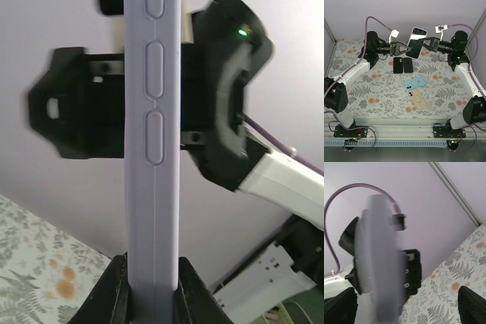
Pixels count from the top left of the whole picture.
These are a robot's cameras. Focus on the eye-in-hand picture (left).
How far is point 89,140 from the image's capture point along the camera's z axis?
186 millimetres

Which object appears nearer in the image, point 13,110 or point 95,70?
point 95,70

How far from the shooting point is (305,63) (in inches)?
25.59

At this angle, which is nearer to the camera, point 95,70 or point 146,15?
point 146,15

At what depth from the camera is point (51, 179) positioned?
0.702 metres

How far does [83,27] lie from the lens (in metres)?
0.584

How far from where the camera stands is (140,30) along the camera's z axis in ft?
0.213

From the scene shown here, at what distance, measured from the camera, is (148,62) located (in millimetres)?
66

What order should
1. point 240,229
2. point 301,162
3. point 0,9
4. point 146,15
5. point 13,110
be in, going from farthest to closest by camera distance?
point 240,229, point 13,110, point 0,9, point 301,162, point 146,15

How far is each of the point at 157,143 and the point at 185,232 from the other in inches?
30.35

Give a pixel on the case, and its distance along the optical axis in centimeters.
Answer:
(152,171), 7.0 centimeters

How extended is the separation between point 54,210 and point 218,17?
1.994 feet

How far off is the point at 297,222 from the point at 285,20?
0.399 metres

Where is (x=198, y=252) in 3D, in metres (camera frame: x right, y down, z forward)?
(0.099, 0.250, 0.846)

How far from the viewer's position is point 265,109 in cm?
68.1

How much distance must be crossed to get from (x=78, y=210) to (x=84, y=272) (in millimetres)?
163

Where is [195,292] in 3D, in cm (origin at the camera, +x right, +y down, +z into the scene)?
(0.7, 2.9, 6.8)

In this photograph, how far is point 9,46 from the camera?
57.8cm
